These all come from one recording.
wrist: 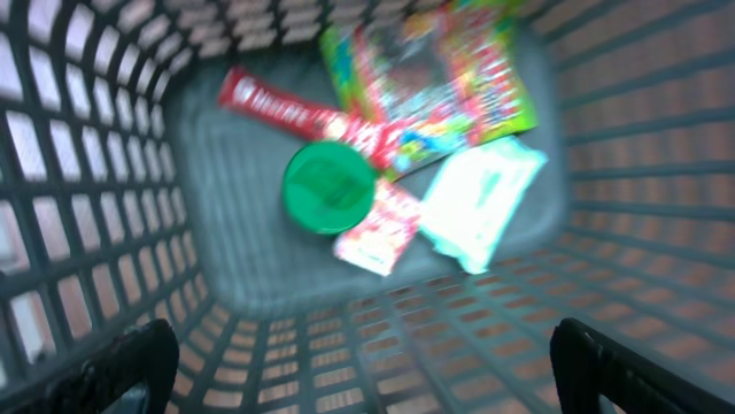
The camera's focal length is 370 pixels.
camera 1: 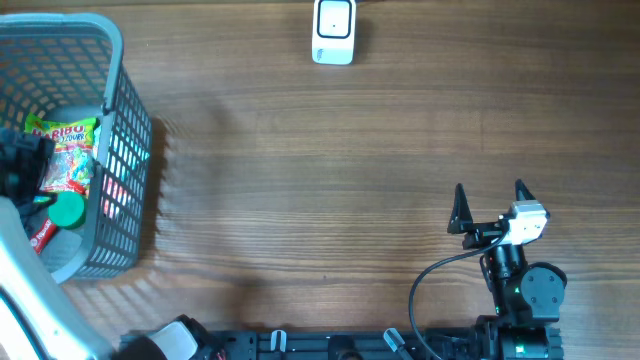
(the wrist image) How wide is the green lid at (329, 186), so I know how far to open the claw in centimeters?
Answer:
6.4 cm
